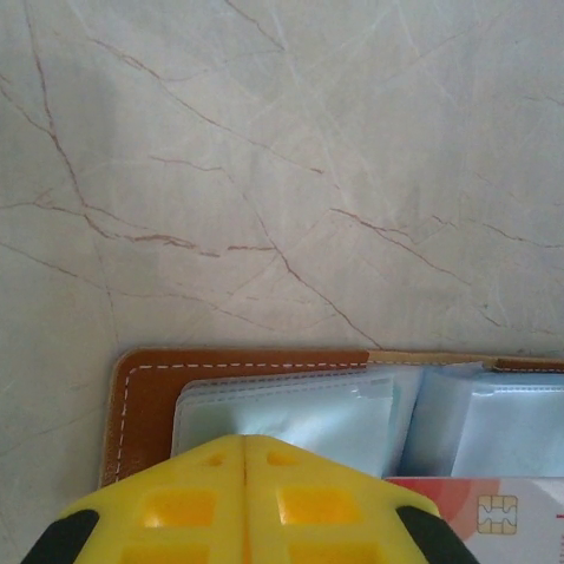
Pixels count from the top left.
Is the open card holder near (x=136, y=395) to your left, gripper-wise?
yes
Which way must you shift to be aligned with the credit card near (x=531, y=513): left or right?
right
